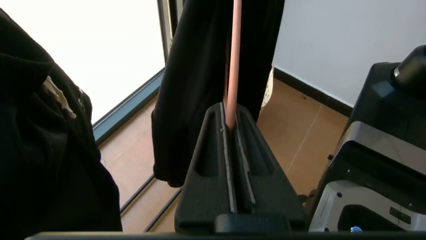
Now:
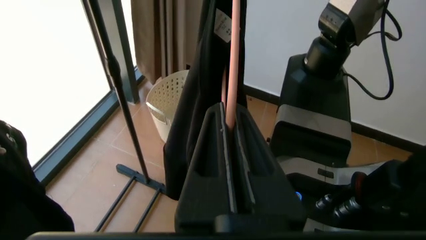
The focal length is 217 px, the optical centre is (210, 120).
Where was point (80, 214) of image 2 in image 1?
[123, 176]
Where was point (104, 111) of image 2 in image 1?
[157, 86]
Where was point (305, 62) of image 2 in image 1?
[396, 74]
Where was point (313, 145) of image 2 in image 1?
[387, 176]
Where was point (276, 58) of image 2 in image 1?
[345, 57]
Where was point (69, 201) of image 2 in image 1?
[116, 163]
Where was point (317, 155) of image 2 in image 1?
[390, 189]
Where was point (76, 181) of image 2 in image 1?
[123, 146]
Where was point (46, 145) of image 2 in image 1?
[104, 108]
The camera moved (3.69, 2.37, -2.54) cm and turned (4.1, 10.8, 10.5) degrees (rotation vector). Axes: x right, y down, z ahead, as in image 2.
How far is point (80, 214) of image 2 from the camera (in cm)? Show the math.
In image 1: (123, 176)
Lens distortion: small
Without the rotation = (123, 176) rotated by (-4.1, -10.8, -10.5) degrees = (83, 220)
Parallax in y = 220 - 214 = 6 px, too small to triangulate
Depth by eye ≈ 112.3 cm
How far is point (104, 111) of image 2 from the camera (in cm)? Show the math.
In image 1: (157, 86)
Lens distortion: small
Without the rotation = (157, 86) rotated by (-4.1, -10.8, -10.5) degrees = (107, 115)
Parallax in y = 115 - 111 = 4 px, too small to triangulate
Depth by eye ≈ 153.5 cm
